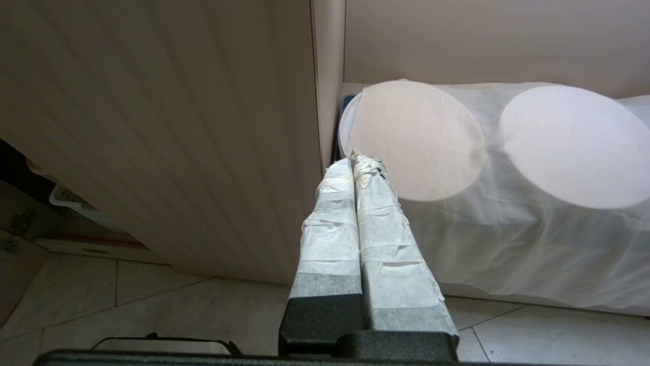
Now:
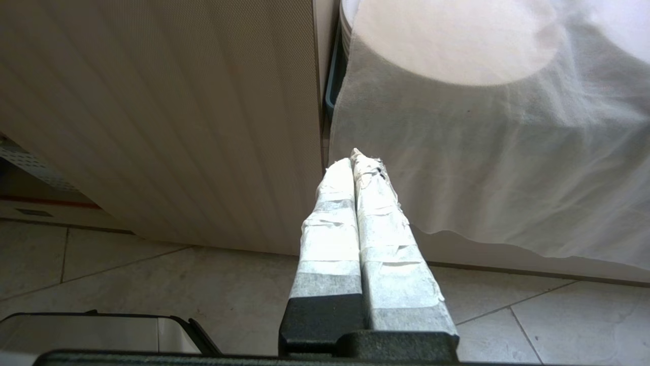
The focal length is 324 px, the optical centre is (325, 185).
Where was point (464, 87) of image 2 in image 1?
[417, 200]
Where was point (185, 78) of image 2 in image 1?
[241, 199]
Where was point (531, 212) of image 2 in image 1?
[473, 267]
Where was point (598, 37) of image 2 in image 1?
[508, 161]
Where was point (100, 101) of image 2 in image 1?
[180, 204]
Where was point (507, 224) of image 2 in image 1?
[458, 273]
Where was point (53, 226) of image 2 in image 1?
[104, 258]
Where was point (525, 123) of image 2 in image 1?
[457, 222]
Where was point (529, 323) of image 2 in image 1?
[487, 340]
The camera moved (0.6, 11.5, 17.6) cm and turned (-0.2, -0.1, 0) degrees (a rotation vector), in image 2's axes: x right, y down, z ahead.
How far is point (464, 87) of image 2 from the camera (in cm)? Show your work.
Match in image 1: (417, 200)
Lens distortion: small
Corrected for the turn = (417, 200) rotated by (0.2, 0.1, 0) degrees = (418, 199)
Parallax in y = 199 - 87 = 112 px
Pixels from centre = 199 - 185 = 14 px
Depth = (focal length · move down - pixels from centre · move ahead) / parallax = (324 · 11.5 - 14 · 17.6) / 112 = (3726 - 246.4) / 112 = 3479.6 / 112 = 31.1 cm
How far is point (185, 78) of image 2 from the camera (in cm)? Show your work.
Match in image 1: (241, 199)
Lens distortion: small
Corrected for the turn = (241, 199) rotated by (0.2, 0.1, 0) degrees = (242, 198)
Parallax in y = 198 - 78 = 120 px
Pixels from centre = 198 - 185 = 13 px
Depth = (focal length · move down - pixels from centre · move ahead) / parallax = (324 · 11.5 - 13 · 17.6) / 120 = (3726 - 228.8) / 120 = 3497.2 / 120 = 29.1 cm
